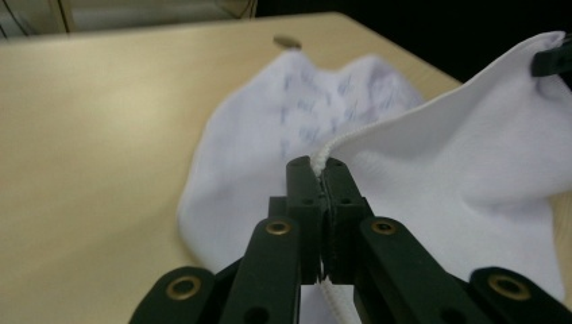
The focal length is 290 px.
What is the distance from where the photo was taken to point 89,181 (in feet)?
0.746

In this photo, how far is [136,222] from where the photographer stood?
215 millimetres

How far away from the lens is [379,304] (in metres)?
0.066

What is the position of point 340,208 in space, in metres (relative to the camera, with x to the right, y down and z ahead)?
(0.014, 0.012, 0.078)

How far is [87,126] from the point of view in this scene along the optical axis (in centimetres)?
26.3

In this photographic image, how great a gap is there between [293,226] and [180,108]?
27.5cm

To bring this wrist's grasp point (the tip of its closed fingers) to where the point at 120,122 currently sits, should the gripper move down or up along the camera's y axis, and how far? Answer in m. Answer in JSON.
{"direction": "up", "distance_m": 0.046}

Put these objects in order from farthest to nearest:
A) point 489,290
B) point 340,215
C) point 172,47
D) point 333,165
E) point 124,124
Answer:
point 172,47 > point 124,124 > point 333,165 > point 340,215 > point 489,290

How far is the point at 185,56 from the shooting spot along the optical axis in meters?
0.383

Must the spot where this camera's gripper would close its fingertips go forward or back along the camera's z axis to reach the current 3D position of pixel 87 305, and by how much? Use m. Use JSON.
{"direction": "forward", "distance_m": 0.059}

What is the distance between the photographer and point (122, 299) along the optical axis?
18.0cm

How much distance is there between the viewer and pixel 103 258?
19.3 cm

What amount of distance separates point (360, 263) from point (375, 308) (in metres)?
0.011

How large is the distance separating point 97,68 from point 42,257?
22.1 cm

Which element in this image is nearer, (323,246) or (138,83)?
(323,246)

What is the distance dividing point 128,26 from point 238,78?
5.077 ft

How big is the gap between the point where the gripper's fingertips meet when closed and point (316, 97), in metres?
0.269

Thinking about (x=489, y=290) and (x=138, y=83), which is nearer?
(x=489, y=290)

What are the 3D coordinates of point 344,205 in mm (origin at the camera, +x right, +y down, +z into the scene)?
(16, 12, 78)

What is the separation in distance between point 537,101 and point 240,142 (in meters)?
0.277

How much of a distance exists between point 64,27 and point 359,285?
155.1 centimetres

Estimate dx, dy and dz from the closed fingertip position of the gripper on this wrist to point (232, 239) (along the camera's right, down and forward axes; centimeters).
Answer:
(-5.0, 5.1, 10.9)

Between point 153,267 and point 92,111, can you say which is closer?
point 153,267

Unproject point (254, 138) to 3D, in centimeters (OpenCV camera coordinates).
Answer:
(-3.2, -2.4, 29.5)

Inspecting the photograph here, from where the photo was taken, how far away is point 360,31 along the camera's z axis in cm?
62.8

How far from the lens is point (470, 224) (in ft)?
0.891

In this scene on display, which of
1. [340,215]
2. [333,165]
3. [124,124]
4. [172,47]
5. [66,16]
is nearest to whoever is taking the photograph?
[340,215]
